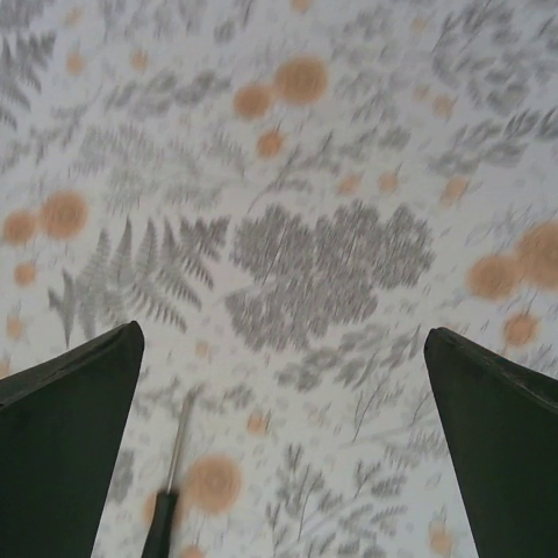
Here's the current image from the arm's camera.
Query: If this photo were placed immediately to the left of another photo, would the screwdriver at (x=162, y=523) be closer to the join than to this photo's outer edge?
Result: no
Query: To centre the screwdriver at (x=162, y=523) in a zoomed-in view, which direction should the image itself be dragged, right or left?
Result: right
